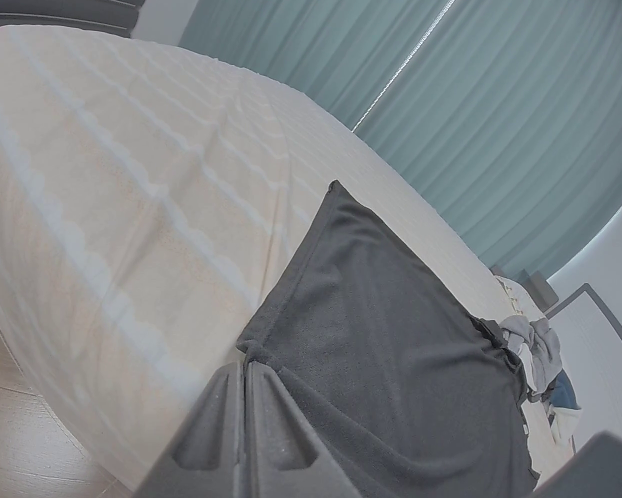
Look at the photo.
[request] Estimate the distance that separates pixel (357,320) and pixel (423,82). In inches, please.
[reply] about 65.7 in
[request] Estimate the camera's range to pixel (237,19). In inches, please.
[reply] about 57.7 in
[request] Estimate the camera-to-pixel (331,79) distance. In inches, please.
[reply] about 59.3 in
